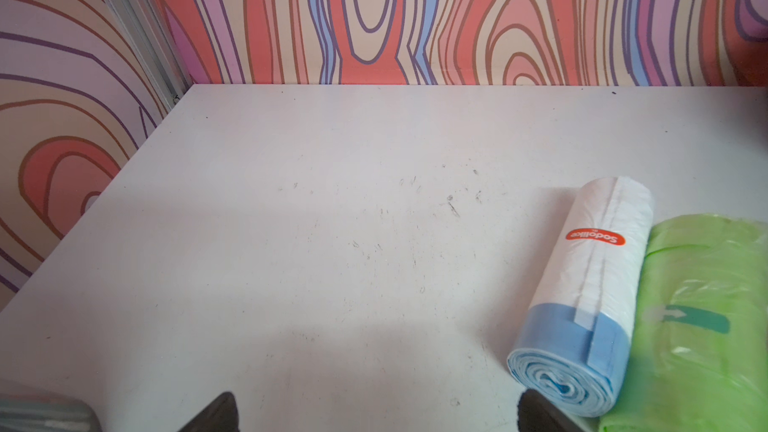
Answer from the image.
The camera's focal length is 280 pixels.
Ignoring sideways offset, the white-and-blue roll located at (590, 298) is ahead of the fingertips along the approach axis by 51 mm.
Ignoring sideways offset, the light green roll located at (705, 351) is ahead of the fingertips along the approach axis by 24 mm.
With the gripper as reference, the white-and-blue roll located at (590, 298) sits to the right.
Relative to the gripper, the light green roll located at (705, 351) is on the right.
